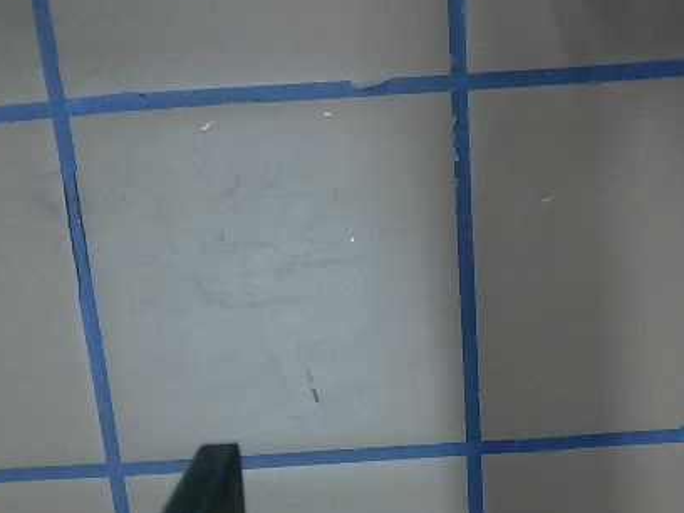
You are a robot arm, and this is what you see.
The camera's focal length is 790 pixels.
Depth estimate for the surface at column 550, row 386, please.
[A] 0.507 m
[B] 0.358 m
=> A
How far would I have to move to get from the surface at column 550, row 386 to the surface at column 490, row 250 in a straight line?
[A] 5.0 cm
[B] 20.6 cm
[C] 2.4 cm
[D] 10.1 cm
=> D
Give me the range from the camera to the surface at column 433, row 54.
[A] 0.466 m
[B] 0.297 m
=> A
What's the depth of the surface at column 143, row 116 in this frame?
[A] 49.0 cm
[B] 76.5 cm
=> A
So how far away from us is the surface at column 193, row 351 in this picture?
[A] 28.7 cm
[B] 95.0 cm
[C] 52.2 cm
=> C
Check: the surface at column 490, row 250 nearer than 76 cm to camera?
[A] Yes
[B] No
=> A
